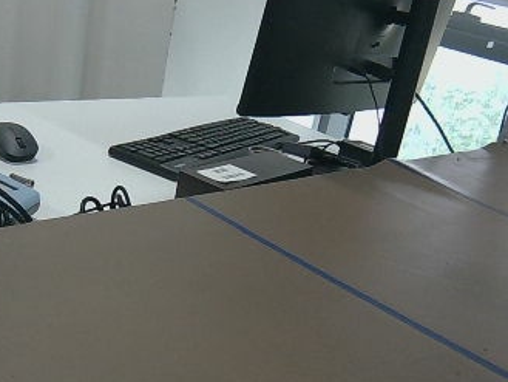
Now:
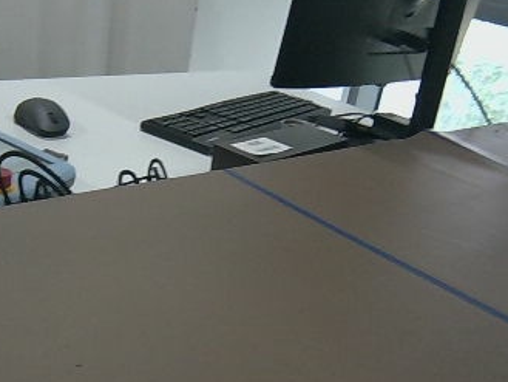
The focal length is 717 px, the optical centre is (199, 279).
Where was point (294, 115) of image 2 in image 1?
[261, 141]
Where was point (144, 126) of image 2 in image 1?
[112, 151]
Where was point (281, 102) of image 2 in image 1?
[250, 129]
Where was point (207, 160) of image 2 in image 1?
[173, 186]
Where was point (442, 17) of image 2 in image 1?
[406, 48]
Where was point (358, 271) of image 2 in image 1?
[312, 300]
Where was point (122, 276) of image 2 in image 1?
[75, 305]
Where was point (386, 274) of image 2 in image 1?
[339, 303]
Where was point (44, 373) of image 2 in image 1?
out of view
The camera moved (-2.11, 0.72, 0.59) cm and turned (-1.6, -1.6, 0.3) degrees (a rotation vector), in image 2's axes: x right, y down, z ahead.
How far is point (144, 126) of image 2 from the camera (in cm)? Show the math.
Match in image 1: (112, 151)
Lens distortion: small
Without the rotation = (112, 151) rotated by (1.6, 1.6, -0.3) degrees = (131, 131)
Shift in x = 131 − 144 = -13 px
Pixels from centre = 131 − 199 = -68 px
Depth = (focal length × move right − pixels from centre × move ahead) / shift = (717 × (-2.11) − (-68) × 0.59) / (-13) = (-1512.87 − (-40.12)) / (-13) = -1472.75 / (-13) = 113.3 cm
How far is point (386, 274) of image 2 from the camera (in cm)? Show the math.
Match in image 1: (339, 303)
Lens distortion: small
Without the rotation = (339, 303) rotated by (1.6, 1.6, -0.3) degrees = (360, 282)
Shift in x = 360 − 386 = -26 px
Pixels from centre = 360 − 199 = 161 px
Depth = (focal length × move right − pixels from centre × move ahead) / shift = (717 × (-2.11) − 161 × 0.59) / (-26) = (-1512.87 − 94.99) / (-26) = -1607.86 / (-26) = 61.8 cm
